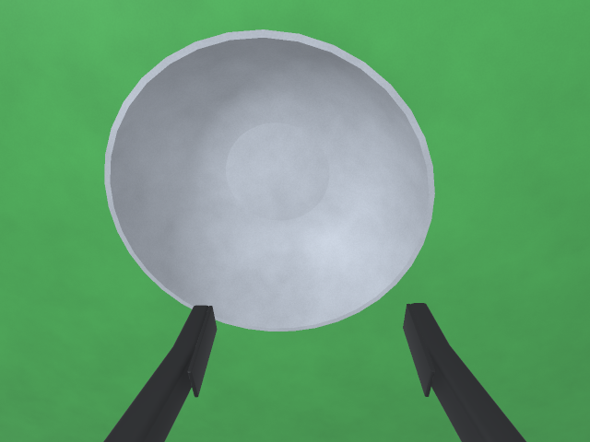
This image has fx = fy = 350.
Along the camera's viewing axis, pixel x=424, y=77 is twenty-one centimetres out.
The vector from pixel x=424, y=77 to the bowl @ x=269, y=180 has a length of twelve centimetres.
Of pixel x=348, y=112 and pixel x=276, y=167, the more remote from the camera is pixel x=276, y=167.
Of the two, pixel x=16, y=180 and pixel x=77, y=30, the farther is pixel x=16, y=180.
